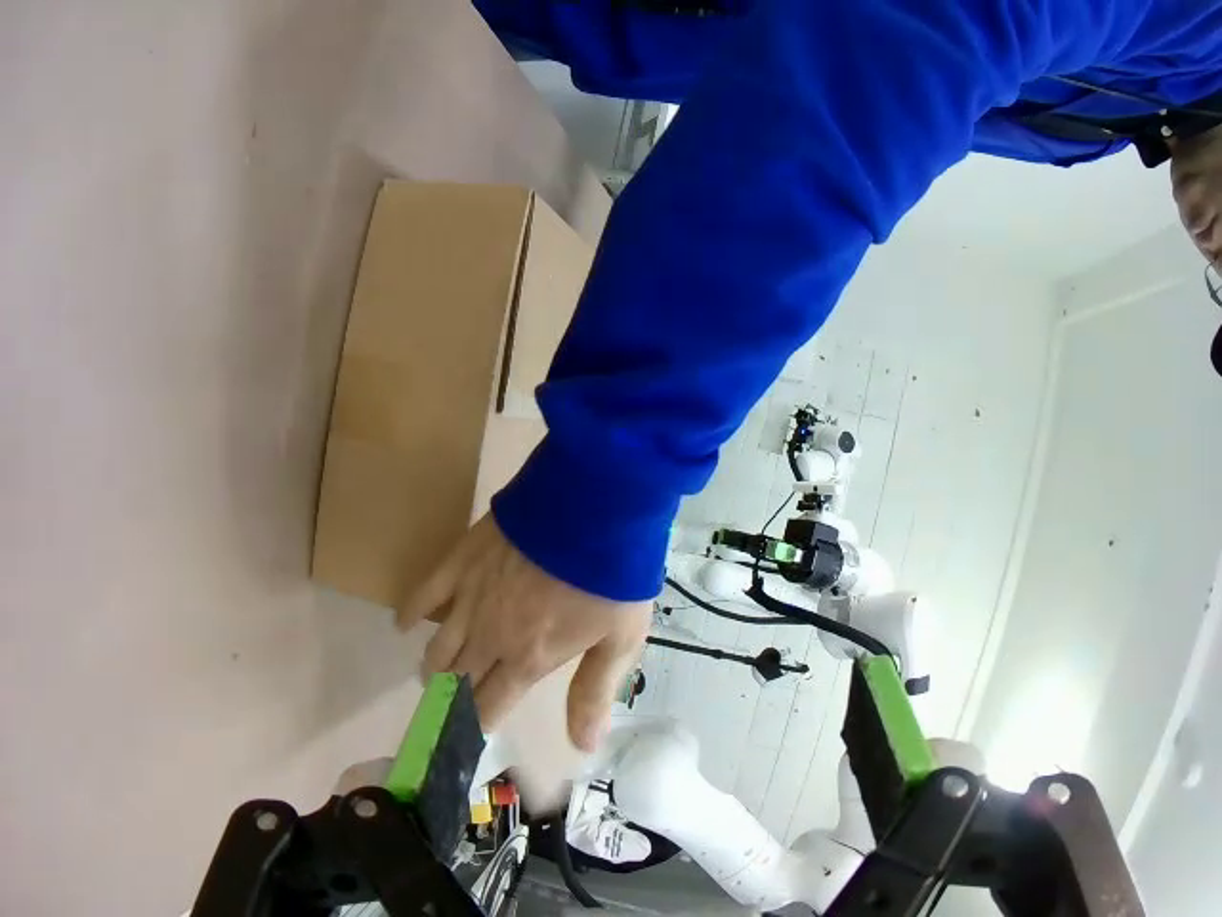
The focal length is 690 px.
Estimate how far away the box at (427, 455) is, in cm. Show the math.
Physical size ≈ 24.2 cm
Edge pixels: (390, 604), (494, 187)
Size in the image = sqrt((494 - 390)^2 + (604 - 187)^2) = 430 px
Depth = focal length * physical size / size in the image = 690 * 24.2 / 430 = 38.8 cm
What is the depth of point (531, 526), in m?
0.34
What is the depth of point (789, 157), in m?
0.28
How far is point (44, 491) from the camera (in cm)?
21.5
